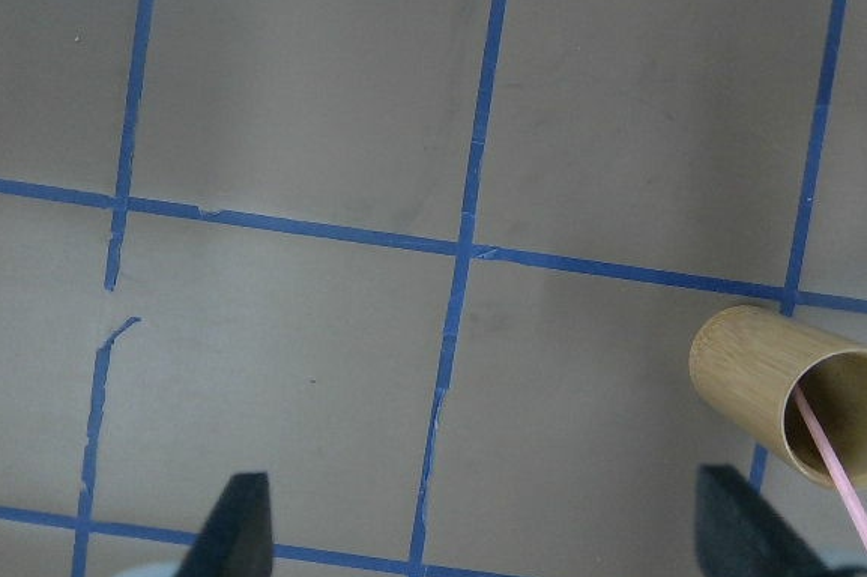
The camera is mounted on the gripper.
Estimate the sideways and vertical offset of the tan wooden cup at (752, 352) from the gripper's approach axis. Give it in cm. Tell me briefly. Shift 18.7 centimeters to the right and 4.6 centimeters down.
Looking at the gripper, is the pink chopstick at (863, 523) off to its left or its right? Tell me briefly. Right!
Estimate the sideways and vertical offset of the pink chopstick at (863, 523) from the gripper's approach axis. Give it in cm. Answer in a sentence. Move the gripper 21.3 centimeters to the right and 11.5 centimeters down.
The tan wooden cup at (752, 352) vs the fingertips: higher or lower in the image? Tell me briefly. The tan wooden cup at (752, 352) is higher in the image.
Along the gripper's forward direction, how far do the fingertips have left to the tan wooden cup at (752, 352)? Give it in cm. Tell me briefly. The tan wooden cup at (752, 352): 26.7 centimeters.
